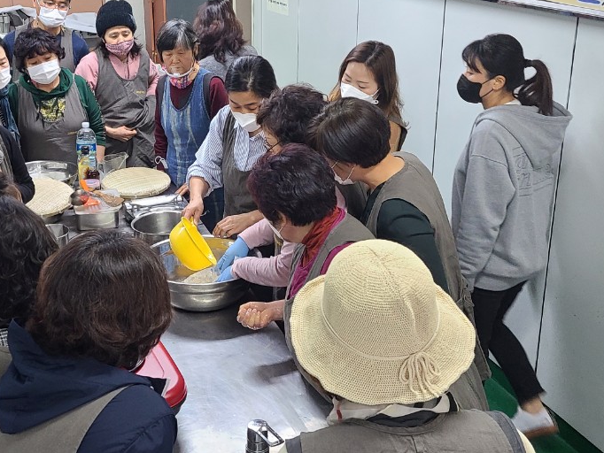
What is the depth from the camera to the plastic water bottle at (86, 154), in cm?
381.6
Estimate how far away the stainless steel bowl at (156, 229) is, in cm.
311.7
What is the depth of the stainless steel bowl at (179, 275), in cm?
273.3
